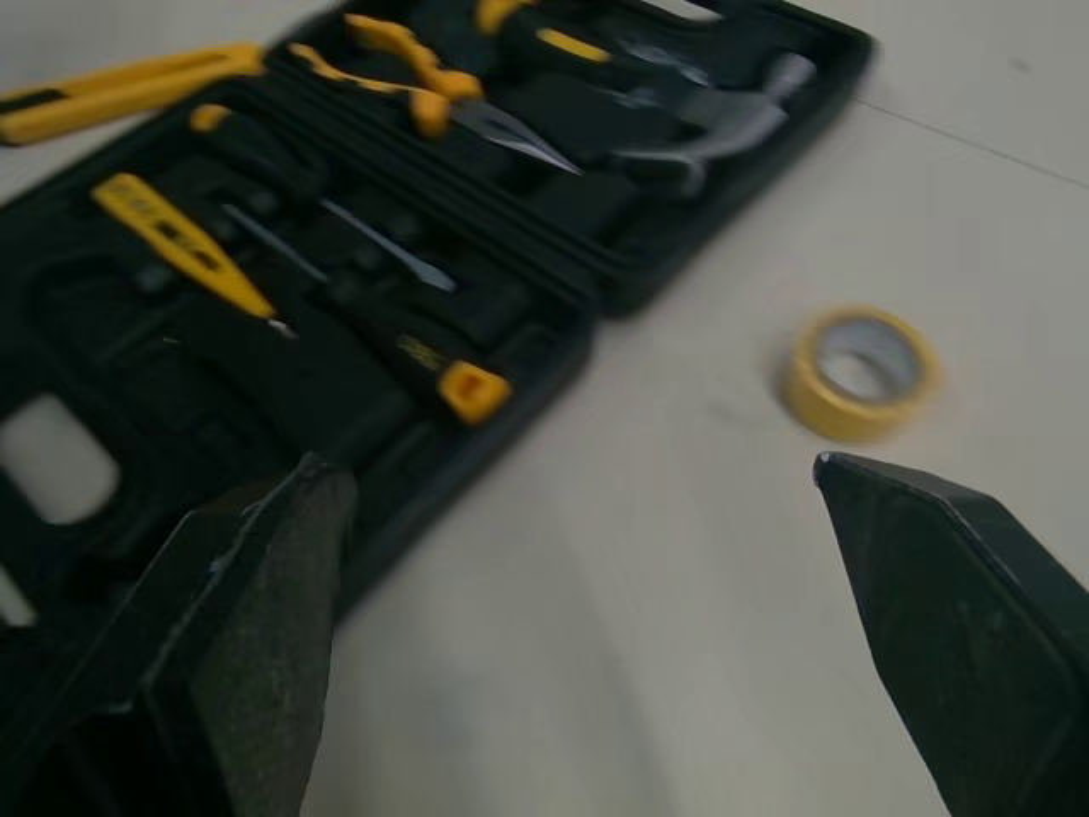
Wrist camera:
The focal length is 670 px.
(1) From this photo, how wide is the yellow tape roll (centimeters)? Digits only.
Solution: 4.7
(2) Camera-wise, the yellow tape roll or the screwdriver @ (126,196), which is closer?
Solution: yellow tape roll
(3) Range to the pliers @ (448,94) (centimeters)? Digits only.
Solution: 28.7
